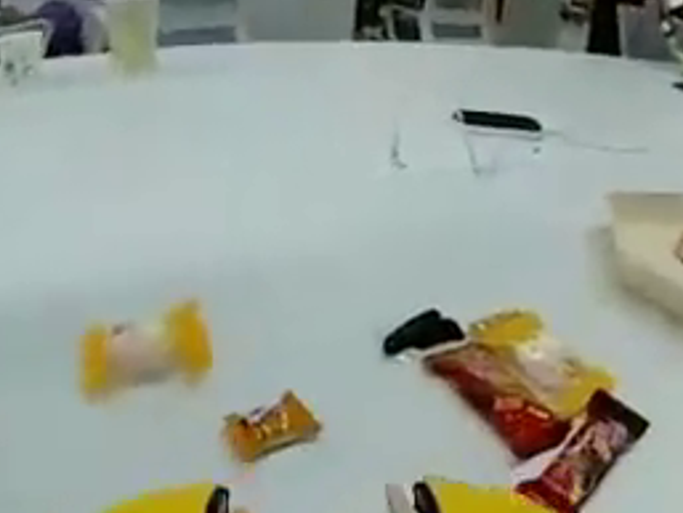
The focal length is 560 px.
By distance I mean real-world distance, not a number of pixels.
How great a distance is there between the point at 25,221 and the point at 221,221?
16.1cm

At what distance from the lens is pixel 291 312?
340 mm

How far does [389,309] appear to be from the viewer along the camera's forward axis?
1.154ft

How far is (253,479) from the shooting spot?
0.236 meters

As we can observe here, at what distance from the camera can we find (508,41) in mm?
4388

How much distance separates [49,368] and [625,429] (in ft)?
1.013

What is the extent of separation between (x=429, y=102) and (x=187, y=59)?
0.410 m

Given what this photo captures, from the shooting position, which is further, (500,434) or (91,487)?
(500,434)

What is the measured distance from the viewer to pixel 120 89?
70.4cm

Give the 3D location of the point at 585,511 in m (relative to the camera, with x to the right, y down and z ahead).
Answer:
(0.116, 0.121, 0.229)

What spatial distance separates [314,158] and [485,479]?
0.373 m

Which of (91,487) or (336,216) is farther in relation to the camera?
(336,216)

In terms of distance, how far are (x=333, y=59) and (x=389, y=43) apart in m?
0.219

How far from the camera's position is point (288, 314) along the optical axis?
0.338m

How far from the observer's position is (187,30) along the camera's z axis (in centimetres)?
166.3

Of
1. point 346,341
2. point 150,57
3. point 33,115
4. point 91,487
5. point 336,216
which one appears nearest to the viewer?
point 91,487

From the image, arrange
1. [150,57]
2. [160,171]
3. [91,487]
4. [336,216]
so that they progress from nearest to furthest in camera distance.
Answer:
1. [91,487]
2. [336,216]
3. [160,171]
4. [150,57]

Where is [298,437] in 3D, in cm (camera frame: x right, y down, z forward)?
(-1.9, 8.6, 25.7)

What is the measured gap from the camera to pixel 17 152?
1.653ft

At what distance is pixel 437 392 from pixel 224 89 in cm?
56.6

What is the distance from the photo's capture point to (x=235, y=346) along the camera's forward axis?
1.015ft

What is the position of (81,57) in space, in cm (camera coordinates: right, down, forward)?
(-44.8, -34.1, 85.3)

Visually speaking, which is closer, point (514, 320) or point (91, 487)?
point (91, 487)
